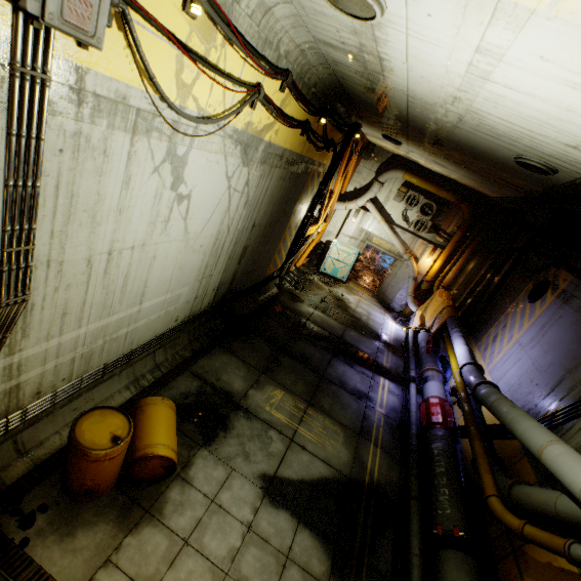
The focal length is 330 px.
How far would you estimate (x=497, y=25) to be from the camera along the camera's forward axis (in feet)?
10.2

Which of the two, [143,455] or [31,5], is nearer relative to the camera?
[31,5]

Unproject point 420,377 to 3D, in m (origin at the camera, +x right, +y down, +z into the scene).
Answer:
(4.86, 3.28, 12.37)

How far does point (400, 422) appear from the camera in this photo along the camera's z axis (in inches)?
384

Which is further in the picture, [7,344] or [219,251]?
[219,251]

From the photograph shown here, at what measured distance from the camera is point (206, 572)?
453 cm

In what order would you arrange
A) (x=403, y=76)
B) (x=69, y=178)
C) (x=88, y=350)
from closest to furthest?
(x=69, y=178), (x=88, y=350), (x=403, y=76)

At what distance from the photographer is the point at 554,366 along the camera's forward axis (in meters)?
8.08

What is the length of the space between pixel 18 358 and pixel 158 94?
3.68 meters

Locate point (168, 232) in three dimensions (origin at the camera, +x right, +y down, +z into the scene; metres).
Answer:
(-2.07, -0.98, 5.51)

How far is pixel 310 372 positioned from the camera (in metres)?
10.0

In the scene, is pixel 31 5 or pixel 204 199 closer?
pixel 31 5

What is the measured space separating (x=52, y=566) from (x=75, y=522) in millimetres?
527

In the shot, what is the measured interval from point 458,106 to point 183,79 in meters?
4.45

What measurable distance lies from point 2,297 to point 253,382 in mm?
6004

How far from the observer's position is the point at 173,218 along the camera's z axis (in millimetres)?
5454

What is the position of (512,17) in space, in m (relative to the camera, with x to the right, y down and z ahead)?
(1.87, -2.29, 2.93)

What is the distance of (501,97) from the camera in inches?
182

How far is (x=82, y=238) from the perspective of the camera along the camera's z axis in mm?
3965

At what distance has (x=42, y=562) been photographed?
388 cm

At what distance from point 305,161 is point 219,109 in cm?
520

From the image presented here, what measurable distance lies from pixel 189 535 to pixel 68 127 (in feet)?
18.5

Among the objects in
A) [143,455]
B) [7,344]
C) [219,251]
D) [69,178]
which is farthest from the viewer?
[219,251]
